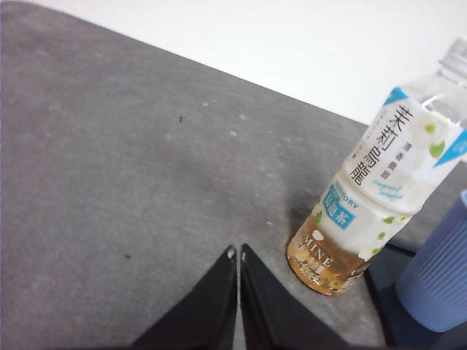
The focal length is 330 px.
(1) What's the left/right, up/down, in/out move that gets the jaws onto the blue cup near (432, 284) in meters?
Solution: 0.161 m to the right, 0.113 m down and 0.125 m forward, gripper frame.
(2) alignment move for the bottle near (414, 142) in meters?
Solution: You'd go 0.108 m to the right and 0.018 m up.
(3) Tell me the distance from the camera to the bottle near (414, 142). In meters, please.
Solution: It's 0.207 m away.
